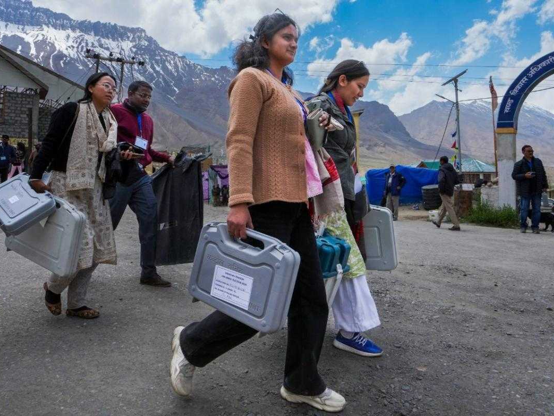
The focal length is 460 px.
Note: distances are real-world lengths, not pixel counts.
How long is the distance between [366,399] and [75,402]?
136 centimetres

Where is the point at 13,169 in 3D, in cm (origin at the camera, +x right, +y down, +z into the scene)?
(-796, -117, 1320)

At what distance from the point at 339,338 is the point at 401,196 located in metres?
18.5

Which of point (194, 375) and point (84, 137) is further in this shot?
point (84, 137)

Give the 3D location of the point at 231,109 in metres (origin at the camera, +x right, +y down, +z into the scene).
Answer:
(-0.19, -0.41, 1.92)

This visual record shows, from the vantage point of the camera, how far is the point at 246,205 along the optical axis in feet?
6.08

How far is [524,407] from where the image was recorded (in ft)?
7.37

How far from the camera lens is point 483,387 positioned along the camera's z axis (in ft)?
7.99

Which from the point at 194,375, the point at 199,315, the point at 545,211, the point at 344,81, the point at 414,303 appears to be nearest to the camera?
the point at 194,375

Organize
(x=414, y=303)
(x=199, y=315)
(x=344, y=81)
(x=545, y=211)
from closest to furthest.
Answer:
(x=344, y=81), (x=199, y=315), (x=414, y=303), (x=545, y=211)

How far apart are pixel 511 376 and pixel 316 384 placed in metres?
1.23

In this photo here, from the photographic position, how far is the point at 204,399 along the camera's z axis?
2094mm

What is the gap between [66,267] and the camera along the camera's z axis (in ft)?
8.24

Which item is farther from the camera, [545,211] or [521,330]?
[545,211]

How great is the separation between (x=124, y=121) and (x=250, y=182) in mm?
2505

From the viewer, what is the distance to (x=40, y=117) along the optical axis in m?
32.4

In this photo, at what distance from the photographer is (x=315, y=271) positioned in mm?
2054

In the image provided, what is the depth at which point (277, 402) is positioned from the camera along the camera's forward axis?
2.12 meters

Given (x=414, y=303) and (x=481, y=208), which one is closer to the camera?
(x=414, y=303)

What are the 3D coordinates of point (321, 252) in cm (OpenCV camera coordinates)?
(22, 23, 232)

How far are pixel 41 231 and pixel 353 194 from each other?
1858 mm

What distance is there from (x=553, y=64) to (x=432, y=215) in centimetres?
515

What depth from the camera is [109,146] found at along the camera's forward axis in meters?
3.09
